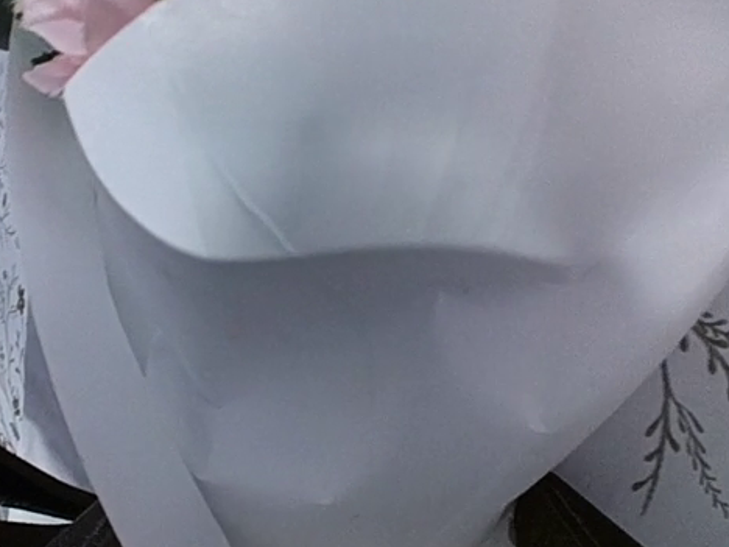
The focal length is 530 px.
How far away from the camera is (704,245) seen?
3.13 inches

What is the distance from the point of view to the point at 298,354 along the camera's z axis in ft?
0.344

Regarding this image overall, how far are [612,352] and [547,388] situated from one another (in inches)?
0.53

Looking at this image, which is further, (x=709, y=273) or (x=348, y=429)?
(x=348, y=429)

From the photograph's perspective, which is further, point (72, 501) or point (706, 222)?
point (72, 501)

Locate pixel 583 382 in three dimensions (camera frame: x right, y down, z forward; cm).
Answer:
(4.0, 2.0, 9.0)

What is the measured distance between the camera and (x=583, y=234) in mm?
88

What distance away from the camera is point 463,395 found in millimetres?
97

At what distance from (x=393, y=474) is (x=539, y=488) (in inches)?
1.14

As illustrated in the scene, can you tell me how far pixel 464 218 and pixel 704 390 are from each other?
0.055 meters

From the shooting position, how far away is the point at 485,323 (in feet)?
0.315

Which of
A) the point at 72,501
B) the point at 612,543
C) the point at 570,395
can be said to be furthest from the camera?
the point at 72,501

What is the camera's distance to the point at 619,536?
0.071m

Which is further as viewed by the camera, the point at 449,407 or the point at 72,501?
the point at 72,501

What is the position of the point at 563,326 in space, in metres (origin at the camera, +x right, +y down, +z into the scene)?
(0.036, 0.010, 0.091)

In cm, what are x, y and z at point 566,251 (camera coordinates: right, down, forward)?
(3.6, -0.3, 8.9)

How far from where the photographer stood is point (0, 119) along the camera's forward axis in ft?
1.228

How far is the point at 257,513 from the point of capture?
0.314 feet

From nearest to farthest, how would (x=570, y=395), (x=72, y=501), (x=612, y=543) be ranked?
(x=612, y=543) < (x=570, y=395) < (x=72, y=501)

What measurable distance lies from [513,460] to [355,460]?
3.0 centimetres

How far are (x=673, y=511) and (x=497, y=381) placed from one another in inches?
1.76

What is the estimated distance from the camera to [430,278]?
0.317ft

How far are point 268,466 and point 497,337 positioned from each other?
2.00 inches
